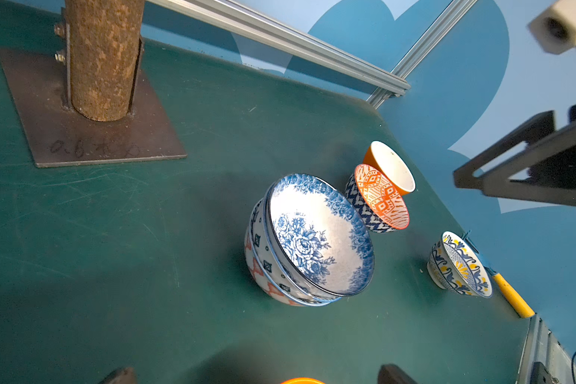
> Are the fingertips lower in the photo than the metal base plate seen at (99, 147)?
yes
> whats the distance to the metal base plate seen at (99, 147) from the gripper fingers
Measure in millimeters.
242
